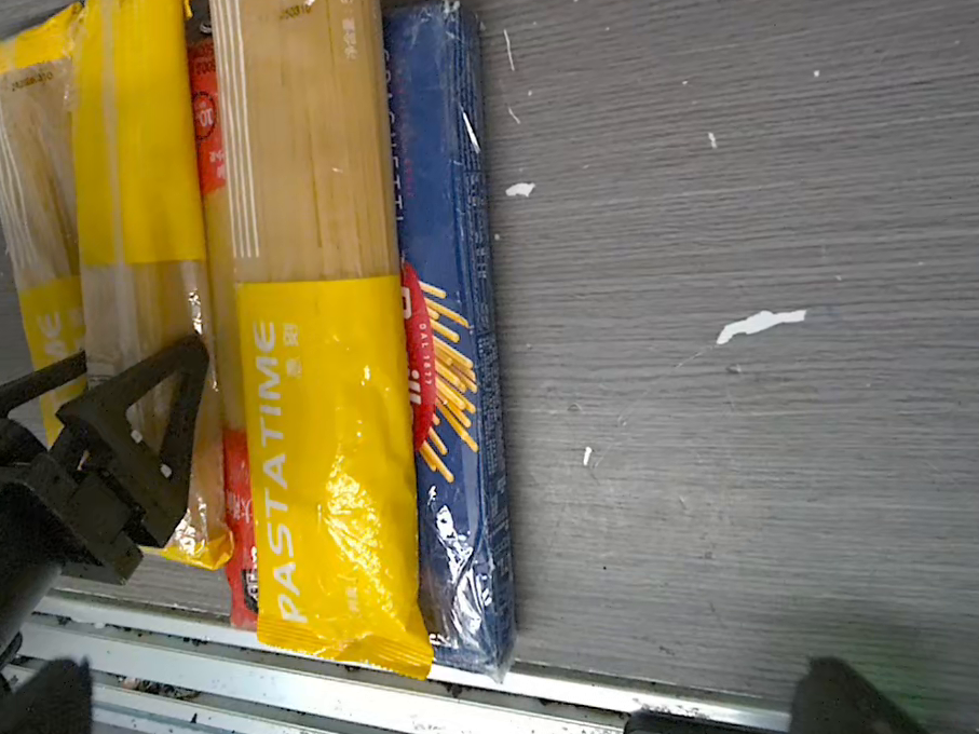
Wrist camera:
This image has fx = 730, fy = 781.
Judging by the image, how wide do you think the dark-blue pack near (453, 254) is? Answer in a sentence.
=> The dark-blue pack near (453, 254) has a width of 1.5 inches.
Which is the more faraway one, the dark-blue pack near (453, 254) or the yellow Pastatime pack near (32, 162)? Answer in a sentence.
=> Given the dark-blue pack near (453, 254) and the yellow Pastatime pack near (32, 162), the farther one from the lens is the yellow Pastatime pack.
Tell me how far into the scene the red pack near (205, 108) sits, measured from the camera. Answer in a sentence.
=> The range from the camera to the red pack near (205, 108) is 13.8 inches.
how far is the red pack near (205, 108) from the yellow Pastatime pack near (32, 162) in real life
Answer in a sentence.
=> The vector from the yellow Pastatime pack near (32, 162) to the red pack near (205, 108) has a length of 4.7 inches.
